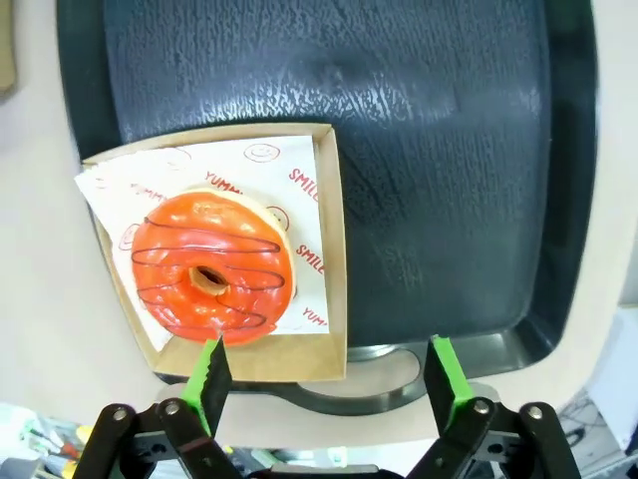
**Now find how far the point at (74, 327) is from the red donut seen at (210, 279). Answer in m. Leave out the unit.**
0.172

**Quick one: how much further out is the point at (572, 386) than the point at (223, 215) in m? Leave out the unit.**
0.104

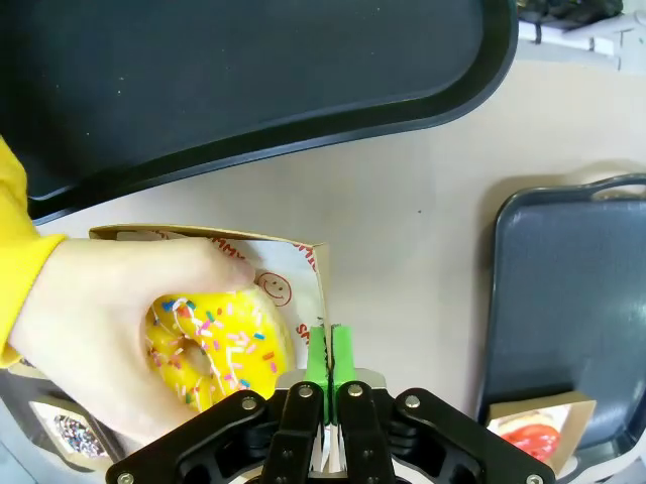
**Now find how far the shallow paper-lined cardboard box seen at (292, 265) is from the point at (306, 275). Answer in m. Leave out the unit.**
0.007

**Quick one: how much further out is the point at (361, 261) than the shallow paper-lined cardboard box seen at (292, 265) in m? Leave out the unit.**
0.155

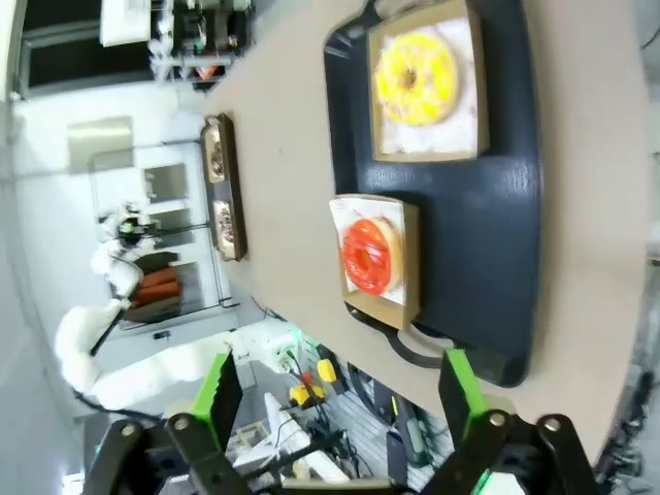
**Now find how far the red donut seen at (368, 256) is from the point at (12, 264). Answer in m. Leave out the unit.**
4.175

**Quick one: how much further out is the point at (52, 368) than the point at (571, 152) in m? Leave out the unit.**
3.166

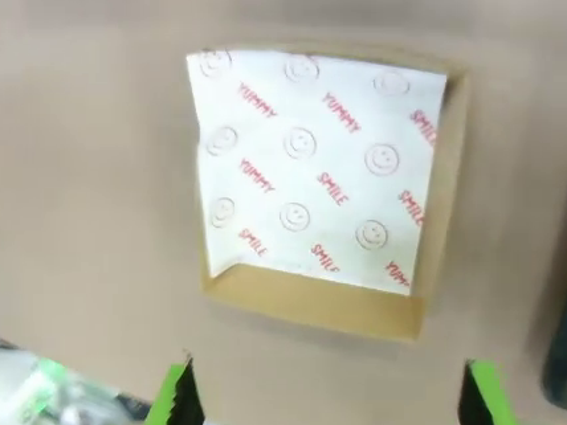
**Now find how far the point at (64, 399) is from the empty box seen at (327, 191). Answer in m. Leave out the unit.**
0.577

